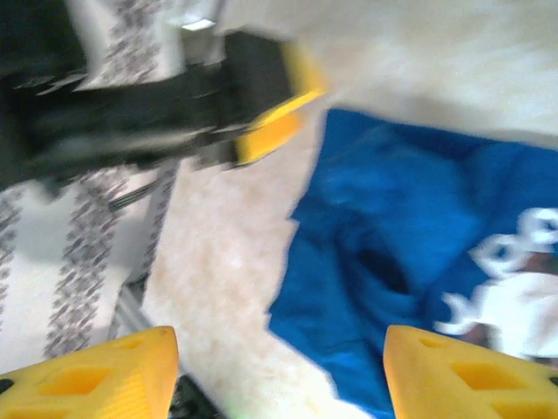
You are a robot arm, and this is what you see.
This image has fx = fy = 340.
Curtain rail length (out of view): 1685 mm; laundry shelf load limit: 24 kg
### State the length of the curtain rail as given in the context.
1685 mm

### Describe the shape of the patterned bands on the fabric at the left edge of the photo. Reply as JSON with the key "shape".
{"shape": "long stripes"}

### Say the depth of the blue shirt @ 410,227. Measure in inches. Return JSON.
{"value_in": 8.8}

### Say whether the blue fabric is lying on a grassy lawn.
No, it isn't.

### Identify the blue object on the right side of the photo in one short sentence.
It is a crumpled piece of blue fabric, likely a shirt, with a white print.

